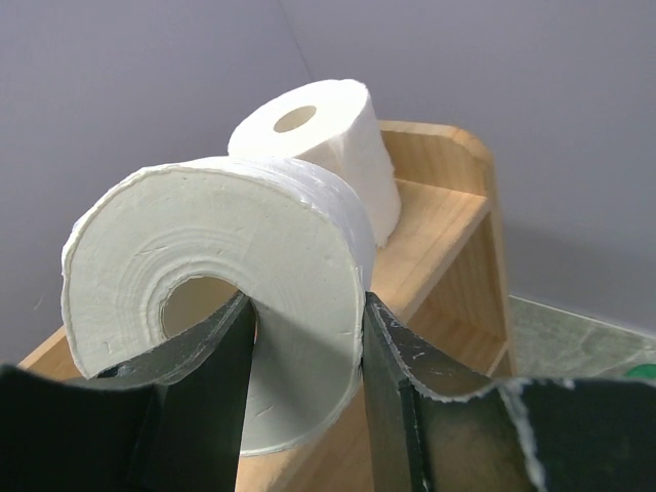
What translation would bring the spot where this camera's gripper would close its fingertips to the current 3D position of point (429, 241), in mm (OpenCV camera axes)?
(83, -23, 151)

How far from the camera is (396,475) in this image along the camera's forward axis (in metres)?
0.07

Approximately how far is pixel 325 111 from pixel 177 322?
0.621 ft

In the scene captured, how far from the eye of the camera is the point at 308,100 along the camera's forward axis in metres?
0.30

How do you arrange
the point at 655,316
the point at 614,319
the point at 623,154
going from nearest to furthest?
1. the point at 623,154
2. the point at 655,316
3. the point at 614,319

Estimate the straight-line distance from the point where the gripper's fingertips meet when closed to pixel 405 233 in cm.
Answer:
18.0

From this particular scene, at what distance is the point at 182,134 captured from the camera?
473mm

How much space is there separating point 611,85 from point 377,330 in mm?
441

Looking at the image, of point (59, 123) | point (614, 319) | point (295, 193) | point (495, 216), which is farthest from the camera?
point (614, 319)

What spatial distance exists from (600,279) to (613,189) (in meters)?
0.17

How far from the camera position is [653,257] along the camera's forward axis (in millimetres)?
508

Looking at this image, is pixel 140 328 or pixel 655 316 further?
pixel 655 316

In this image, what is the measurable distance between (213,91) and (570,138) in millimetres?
426

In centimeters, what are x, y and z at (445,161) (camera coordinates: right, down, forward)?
(9.3, -6.8, 31.4)

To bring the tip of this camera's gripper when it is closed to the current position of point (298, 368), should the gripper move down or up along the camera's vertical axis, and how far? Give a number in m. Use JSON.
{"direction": "down", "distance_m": 0.021}

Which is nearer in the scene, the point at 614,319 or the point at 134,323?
the point at 134,323

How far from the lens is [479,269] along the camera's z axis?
383mm

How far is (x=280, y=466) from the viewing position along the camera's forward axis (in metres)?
0.22

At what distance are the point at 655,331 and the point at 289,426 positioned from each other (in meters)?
0.69

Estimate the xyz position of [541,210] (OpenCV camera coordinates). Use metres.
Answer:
(0.300, -0.053, 0.557)

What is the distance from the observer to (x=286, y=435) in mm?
136

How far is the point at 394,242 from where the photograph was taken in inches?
12.26

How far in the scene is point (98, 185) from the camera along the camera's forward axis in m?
0.42

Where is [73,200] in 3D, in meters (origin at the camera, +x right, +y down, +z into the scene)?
(-0.260, -0.049, 0.408)

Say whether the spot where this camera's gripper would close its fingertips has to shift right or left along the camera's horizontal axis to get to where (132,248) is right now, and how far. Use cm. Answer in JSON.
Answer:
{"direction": "left", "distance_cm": 5.6}

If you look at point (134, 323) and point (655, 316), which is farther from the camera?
point (655, 316)

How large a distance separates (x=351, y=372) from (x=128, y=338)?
76mm
